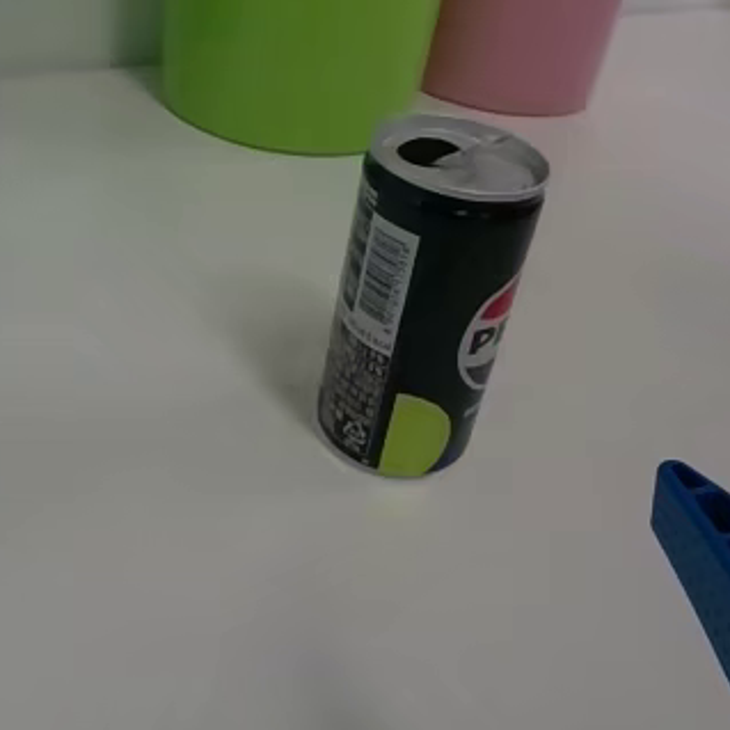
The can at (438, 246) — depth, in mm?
Around 244mm.

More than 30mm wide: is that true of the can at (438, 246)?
yep

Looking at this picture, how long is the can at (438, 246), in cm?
11.4cm end to end.

